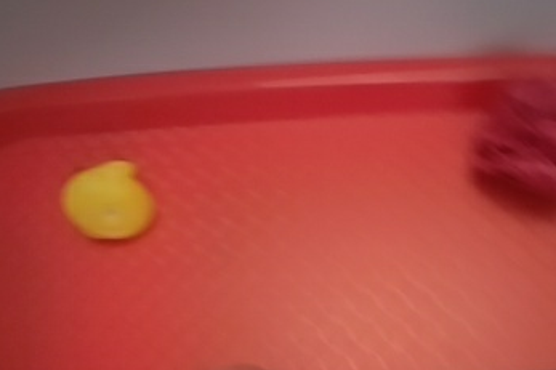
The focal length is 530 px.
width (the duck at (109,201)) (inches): 1.3
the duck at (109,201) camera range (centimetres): 21.1
